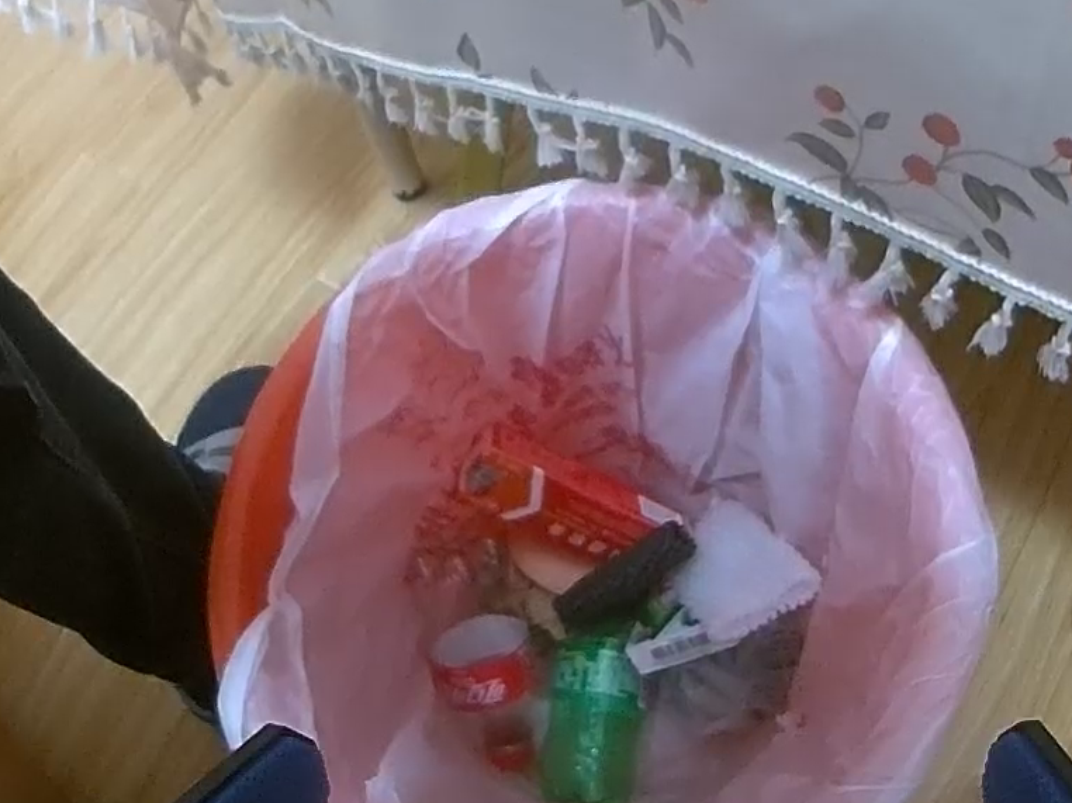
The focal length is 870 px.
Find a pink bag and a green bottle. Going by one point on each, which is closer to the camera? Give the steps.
Pink bag: pixel (867, 485), depth ~ 36.6 cm
Green bottle: pixel (588, 717), depth ~ 51.4 cm
Depths: 36.6 < 51.4
Closer: pink bag
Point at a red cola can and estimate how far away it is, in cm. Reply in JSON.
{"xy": [483, 671], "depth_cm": 49.1}
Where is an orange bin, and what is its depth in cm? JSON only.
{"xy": [248, 485], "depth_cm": 32.6}
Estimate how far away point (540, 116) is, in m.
0.330
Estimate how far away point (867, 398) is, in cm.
34.2
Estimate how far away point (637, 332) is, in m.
0.429
